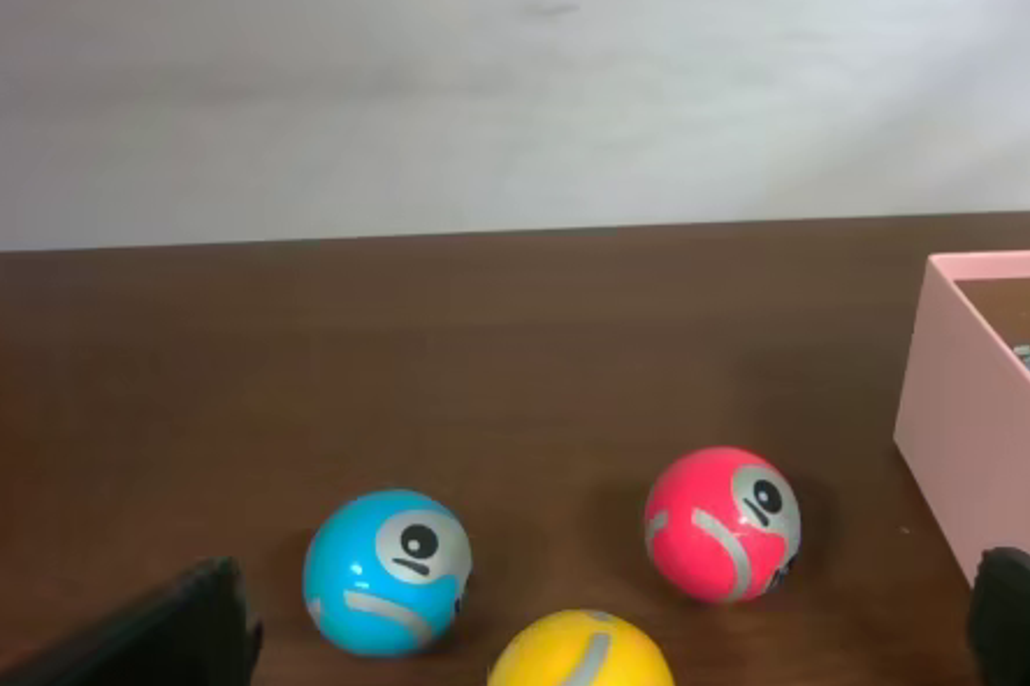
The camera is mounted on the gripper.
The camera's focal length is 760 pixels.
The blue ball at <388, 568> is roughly 5.6 centimeters across.
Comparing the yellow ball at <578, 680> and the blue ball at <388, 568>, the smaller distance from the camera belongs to the yellow ball.
